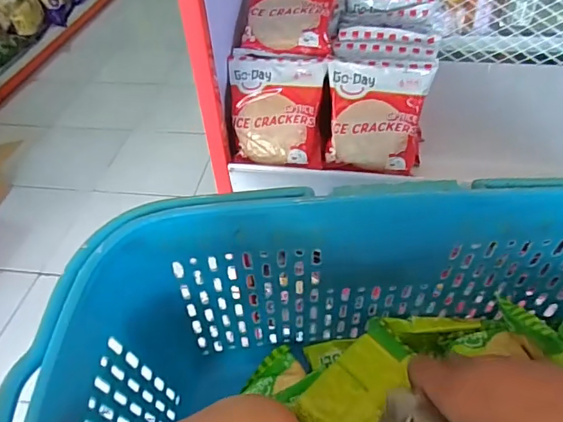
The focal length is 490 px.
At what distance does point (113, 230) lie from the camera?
0.276 m

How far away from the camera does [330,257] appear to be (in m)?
0.327

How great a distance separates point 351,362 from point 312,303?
51mm

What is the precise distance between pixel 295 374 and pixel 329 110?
23.5 cm

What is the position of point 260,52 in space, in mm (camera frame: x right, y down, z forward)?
(-19, -149, 454)

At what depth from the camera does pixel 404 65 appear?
0.429 m

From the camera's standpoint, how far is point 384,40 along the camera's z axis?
462mm

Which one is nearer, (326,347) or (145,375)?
(145,375)

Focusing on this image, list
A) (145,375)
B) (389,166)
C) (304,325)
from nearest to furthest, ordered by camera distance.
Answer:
(145,375) → (304,325) → (389,166)

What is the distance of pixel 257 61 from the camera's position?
0.450 metres

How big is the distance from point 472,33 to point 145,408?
0.560 meters

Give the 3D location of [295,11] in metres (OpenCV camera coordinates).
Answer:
(0.014, -0.194, 0.469)

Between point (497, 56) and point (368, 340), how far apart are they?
17.60 inches

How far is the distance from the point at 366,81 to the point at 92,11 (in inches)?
84.12

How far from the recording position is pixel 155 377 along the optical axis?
13.86 inches

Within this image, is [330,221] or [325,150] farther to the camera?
[325,150]

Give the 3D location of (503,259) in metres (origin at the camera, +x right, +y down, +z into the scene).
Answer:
(0.152, 0.033, 0.333)

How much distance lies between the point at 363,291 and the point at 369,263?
0.111 feet

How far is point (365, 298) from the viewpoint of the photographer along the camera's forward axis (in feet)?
1.213

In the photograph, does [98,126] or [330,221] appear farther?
[98,126]

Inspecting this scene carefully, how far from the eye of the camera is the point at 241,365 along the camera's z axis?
0.424 m

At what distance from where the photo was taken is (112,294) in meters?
0.276

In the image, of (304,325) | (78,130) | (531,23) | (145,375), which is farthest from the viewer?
(78,130)
